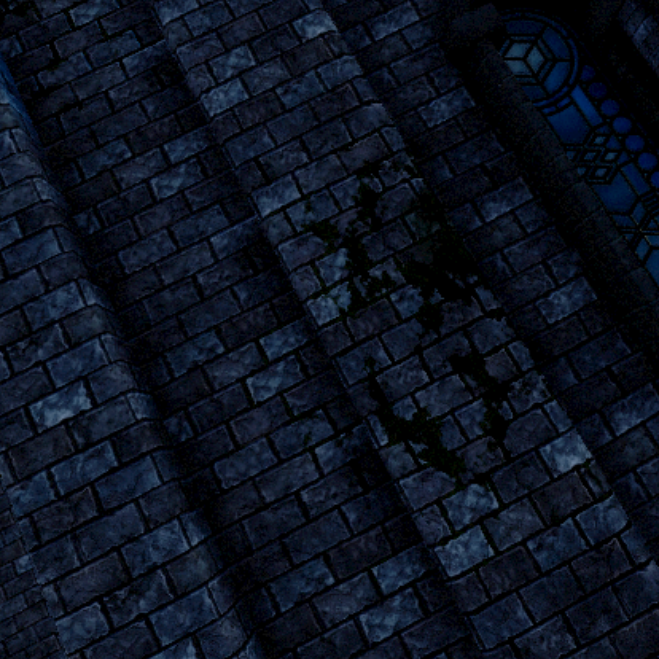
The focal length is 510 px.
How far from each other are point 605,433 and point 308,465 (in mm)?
1752

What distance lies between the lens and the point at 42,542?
272 cm

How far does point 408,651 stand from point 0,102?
4119mm

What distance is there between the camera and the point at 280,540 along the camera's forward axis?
2.90 meters

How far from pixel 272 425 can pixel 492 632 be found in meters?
1.60

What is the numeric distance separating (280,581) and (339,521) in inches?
18.6

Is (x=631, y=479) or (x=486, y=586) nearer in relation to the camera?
(x=486, y=586)

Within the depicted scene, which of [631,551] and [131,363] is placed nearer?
[631,551]

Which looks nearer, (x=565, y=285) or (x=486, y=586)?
(x=486, y=586)

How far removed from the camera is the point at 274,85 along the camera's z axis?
127 inches

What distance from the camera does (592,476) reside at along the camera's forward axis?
2.58 m

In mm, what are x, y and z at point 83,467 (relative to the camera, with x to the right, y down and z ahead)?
(-1331, 756, 2797)

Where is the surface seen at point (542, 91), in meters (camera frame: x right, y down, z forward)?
(1.63, -1.80, 3.90)

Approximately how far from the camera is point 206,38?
3.34 meters

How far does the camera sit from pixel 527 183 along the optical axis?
3268mm

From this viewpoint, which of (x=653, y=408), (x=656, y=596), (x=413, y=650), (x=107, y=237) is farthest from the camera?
(x=107, y=237)

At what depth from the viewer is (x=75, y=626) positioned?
8.58 feet

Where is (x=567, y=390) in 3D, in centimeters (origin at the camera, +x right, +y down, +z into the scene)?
(142, 37, 296)

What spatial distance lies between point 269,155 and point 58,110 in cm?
166

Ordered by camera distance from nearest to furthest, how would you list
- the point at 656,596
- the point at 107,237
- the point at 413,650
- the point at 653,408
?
the point at 656,596 < the point at 413,650 < the point at 653,408 < the point at 107,237

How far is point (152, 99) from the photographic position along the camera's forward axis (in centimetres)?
361

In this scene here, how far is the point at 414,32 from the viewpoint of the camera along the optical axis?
357 centimetres

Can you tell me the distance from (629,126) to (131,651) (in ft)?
15.4
